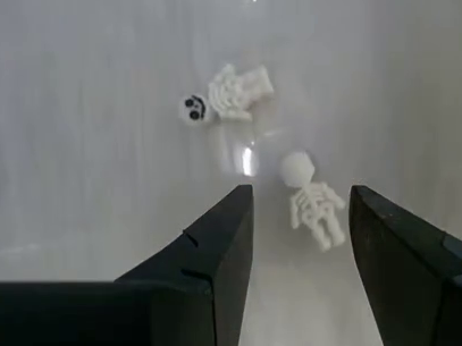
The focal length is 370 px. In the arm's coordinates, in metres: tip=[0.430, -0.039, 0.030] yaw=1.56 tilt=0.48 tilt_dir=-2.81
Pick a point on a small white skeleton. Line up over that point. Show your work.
Small white skeleton: at (316, 202)
Going straight down, the gripper lands at: (315, 202)
Offset right in the picture ~ 0.000 m
Offset up in the picture ~ 0.000 m
Picture right, in the arm's axes = (cos(yaw), sin(yaw)) = (cos(1.56), sin(1.56)) = (0.011, 1.000)
Picture up, in the arm's axes = (-sin(yaw), cos(yaw)) = (-1.000, 0.011)
Move = offset right * picture right + offset up * picture up = 0.000 * (0.011, 1.000) + 0.000 * (-1.000, 0.011) = (0.000, 0.000) m
New position = tip + move = (0.430, -0.039) + (0.000, 0.000) = (0.430, -0.039) m
Length of the move = sqrt(0.000**2 + 0.000**2) = 0.000 m
Lined up before the move (within 0.02 m)? 0.000 < 0.02, so yes
